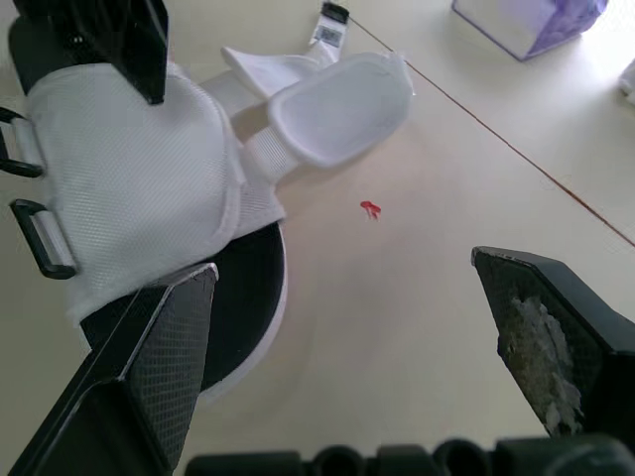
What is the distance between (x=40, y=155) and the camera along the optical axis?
0.489ft

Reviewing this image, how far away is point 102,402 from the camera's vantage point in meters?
0.058

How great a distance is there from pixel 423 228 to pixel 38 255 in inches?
7.47

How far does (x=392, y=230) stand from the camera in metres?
0.228

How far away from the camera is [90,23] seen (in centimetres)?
13.6

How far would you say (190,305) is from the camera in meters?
0.083

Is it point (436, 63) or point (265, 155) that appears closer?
point (265, 155)

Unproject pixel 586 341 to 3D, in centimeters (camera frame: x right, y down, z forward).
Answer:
(4.2, 1.6, 6.1)

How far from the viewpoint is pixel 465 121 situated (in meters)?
0.292

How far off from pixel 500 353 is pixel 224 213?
0.117 m

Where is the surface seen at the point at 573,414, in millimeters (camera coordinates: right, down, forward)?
(42, 30, 64)

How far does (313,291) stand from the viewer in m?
0.197

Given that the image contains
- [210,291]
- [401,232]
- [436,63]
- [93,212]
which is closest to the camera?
[210,291]

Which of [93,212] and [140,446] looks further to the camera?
[93,212]

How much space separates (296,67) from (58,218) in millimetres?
184

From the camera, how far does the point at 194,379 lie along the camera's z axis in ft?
0.274

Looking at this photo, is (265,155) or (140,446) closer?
(140,446)

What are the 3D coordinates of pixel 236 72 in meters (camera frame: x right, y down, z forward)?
(-0.051, -0.099, 0.231)

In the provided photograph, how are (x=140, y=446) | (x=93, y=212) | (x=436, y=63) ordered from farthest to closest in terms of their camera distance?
(x=436, y=63) > (x=93, y=212) > (x=140, y=446)

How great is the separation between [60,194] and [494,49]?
14.69 inches

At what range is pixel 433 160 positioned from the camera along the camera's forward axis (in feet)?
0.865

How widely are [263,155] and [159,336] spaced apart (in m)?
0.140

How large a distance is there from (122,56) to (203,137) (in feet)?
0.134
